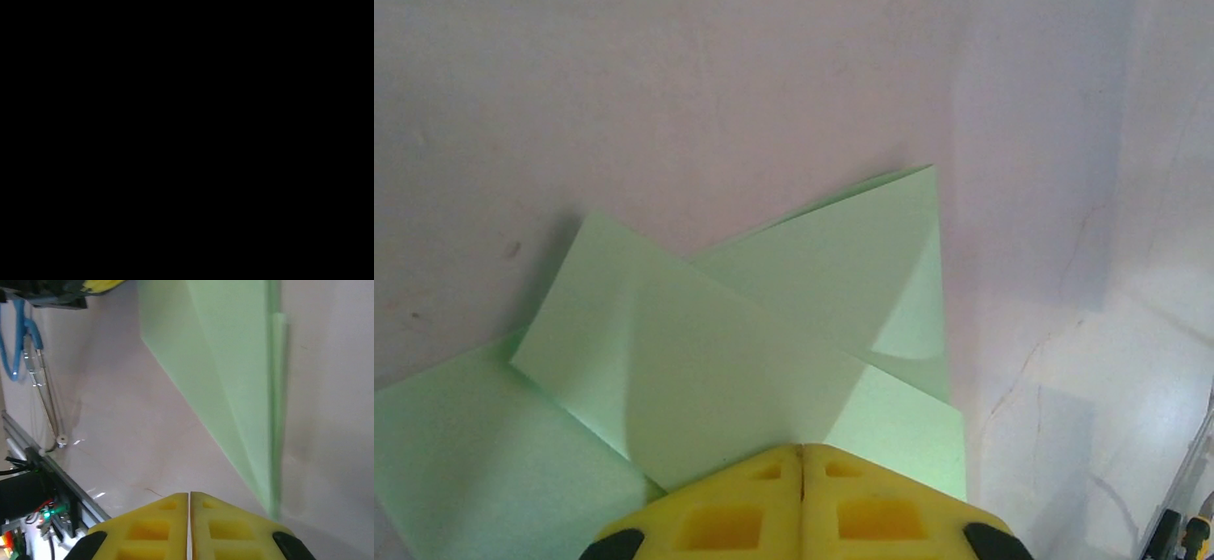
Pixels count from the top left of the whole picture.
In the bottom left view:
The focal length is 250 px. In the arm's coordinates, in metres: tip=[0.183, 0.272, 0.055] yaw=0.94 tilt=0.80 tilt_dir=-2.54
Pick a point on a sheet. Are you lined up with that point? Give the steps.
Sheet: pixel (225, 358)
Spot straight below the gripper: (252, 468)
Offset right in the picture ≈ -0.018 m
Offset up in the picture ≈ 0.054 m
Picture right, in the arm's axes = (cos(yaw), sin(yaw)) = (cos(0.94), sin(0.94)) = (0.590, 0.808)
Picture up, in the arm's axes = (-sin(yaw), cos(yaw)) = (-0.808, 0.590)
Move = offset right * picture right + offset up * picture up = -0.018 * (0.590, 0.808) + 0.054 * (-0.808, 0.590) = (-0.054, 0.017) m
Goal = tip + move = (0.183, 0.272) + (-0.054, 0.017) = (0.129, 0.289) m
Distance to move = sqrt((-0.054)^2 + 0.017^2) = 0.057 m
Lined up (within 0.02 m)? 0.057 >= 0.02, so no
